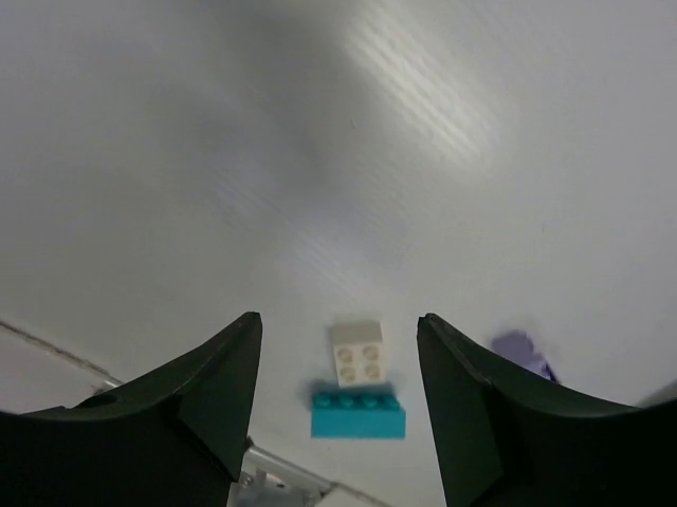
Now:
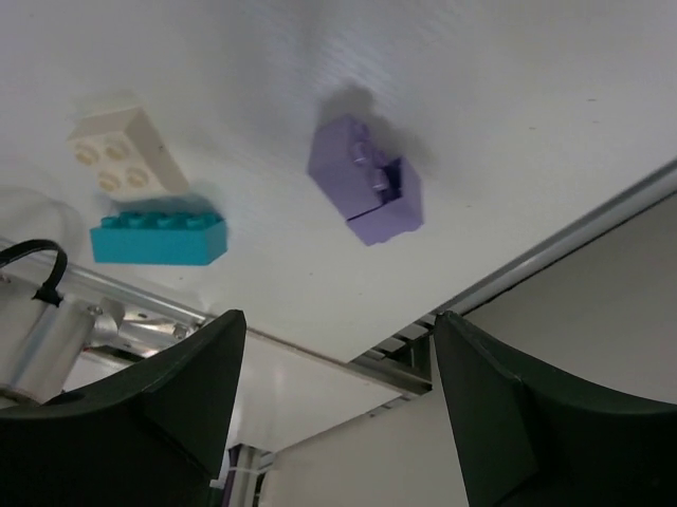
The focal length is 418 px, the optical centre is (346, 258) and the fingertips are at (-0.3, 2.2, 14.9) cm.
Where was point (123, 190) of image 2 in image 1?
[354, 379]
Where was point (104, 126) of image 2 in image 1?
[358, 335]
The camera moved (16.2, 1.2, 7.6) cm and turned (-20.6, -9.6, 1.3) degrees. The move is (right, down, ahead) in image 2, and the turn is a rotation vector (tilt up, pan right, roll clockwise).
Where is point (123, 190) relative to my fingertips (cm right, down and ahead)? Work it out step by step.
Same point in image 1: (354, 379)
Lens distortion: small
With the camera's turn undone = (354, 379) rotated by (20.6, 9.6, -1.3) degrees = (425, 225)
Shift in x = 425 - 123 = 302 px
Pixels from centre = 425 - 346 = 79 px
Depth = (focal length * move right - pixels from centre * move ahead) / shift = (418 * 16.2 - 79 * 7.6) / 302 = (6771.6 - 600.4) / 302 = 6171.2 / 302 = 20.4 cm
Right of the camera = (x - centre x) * depth / focal length = (123 - 346) * 20.4 / 418 = -10.9 cm
Down from the camera = (y - centre y) * depth / focal length = (190 - 258) * 20.4 / 418 = -3.3 cm
From the fingertips = (right, down, depth) - fingertips = (-10.9, -3.3, 20.4) - (-0.3, 2.2, 14.9) = (-10.6, -5.5, 5.5) cm
Is that point where the fingertips would close? no
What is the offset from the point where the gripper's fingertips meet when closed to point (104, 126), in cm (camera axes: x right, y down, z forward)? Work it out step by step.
Same point in image 1: (358, 335)
Lens distortion: small
With the camera's turn undone = (358, 335) rotated by (20.6, 9.6, -1.3) degrees = (430, 182)
Shift in x = 430 - 104 = 326 px
Pixels from centre = 430 - 346 = 84 px
Depth = (focal length * move right - pixels from centre * move ahead) / shift = (418 * 16.2 - 84 * 7.6) / 326 = (6771.6 - 638.4) / 326 = 6133.2 / 326 = 18.8 cm
Right of the camera: about -11.0 cm
Down from the camera: about -6.1 cm
From the fingertips = (right, down, depth) - fingertips = (-11.0, -6.1, 18.8) - (-0.3, 2.2, 14.9) = (-10.7, -8.3, 3.9) cm
Is that point where the fingertips would close? no
